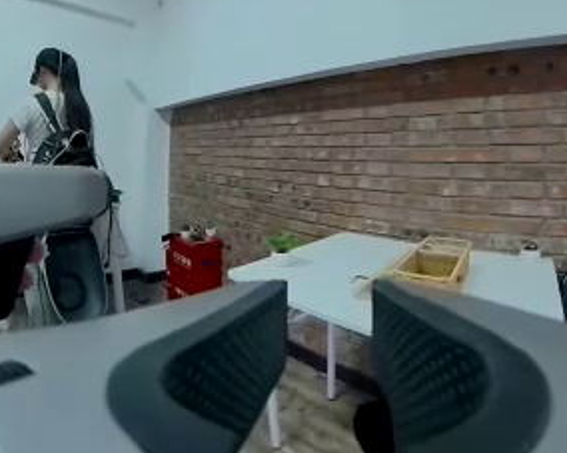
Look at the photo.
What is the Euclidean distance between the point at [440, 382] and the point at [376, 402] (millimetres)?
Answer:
Roughly 1402 mm.
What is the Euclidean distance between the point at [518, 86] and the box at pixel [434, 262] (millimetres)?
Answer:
Roughly 616 mm.
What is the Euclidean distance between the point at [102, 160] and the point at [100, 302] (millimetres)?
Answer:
Roughly 1093 mm.
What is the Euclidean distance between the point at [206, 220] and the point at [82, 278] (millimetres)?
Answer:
Roughly 804 mm.
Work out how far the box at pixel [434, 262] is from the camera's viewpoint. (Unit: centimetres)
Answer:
About 72.2 cm from the camera.
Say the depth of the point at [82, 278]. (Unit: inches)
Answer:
Depth: 57.0 in.
